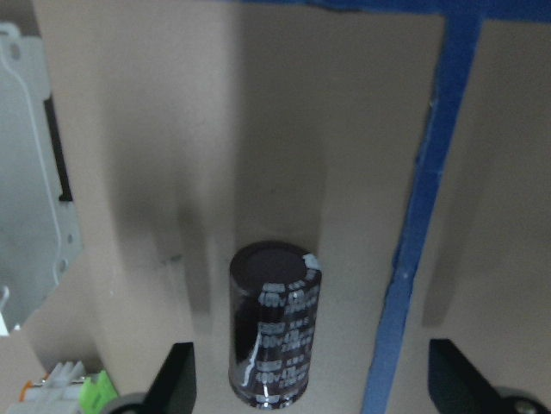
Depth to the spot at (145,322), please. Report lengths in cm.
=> 16.2
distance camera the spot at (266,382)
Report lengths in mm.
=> 136
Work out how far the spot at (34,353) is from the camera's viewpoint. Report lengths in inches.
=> 6.9
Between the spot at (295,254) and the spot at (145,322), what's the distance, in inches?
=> 2.8
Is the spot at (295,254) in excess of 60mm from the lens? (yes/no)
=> yes
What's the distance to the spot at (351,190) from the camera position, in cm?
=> 13.0
